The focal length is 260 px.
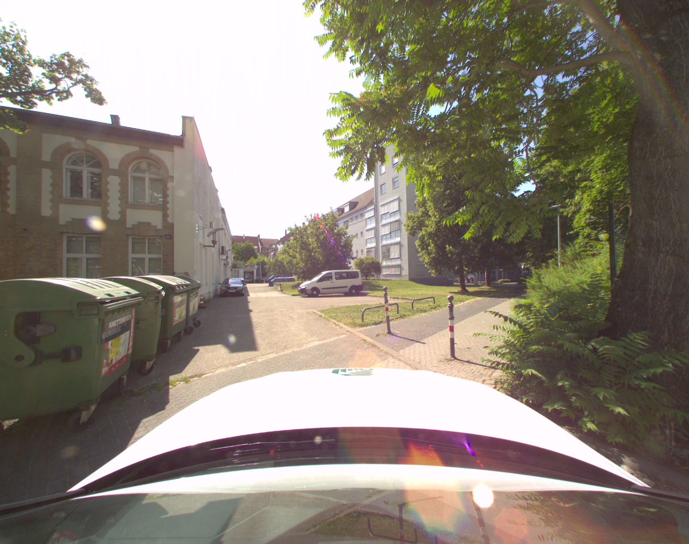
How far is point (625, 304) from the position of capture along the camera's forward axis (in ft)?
8.20

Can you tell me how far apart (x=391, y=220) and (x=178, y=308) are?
3425 cm

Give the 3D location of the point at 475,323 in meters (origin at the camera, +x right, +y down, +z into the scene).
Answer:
(3.41, 1.41, 6.98)

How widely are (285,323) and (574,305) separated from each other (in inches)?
264

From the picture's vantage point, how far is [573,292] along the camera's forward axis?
2960 mm

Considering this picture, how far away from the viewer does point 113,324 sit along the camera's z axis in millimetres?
2742

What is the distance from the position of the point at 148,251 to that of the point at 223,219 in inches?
780

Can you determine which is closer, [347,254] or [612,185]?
[612,185]

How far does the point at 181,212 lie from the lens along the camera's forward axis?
11.8 metres

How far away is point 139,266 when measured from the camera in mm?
11845

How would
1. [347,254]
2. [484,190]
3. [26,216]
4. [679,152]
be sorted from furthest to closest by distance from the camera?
1. [347,254]
2. [26,216]
3. [484,190]
4. [679,152]

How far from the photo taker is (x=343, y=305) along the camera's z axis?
39.2ft

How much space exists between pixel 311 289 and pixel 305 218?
11.9 m

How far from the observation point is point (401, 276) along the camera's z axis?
35.4 meters

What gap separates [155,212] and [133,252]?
6.77 ft

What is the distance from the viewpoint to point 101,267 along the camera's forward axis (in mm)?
11315

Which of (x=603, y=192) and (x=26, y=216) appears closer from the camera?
(x=603, y=192)

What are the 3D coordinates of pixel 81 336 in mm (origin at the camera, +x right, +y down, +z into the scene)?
(-2571, 624, 2477)

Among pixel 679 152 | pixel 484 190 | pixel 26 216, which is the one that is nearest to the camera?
pixel 679 152

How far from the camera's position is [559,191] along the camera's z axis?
3.45 metres

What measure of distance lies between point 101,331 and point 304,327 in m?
4.81

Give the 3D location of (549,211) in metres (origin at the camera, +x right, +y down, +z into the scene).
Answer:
(2.78, -0.81, 3.59)

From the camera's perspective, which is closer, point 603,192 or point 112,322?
point 112,322
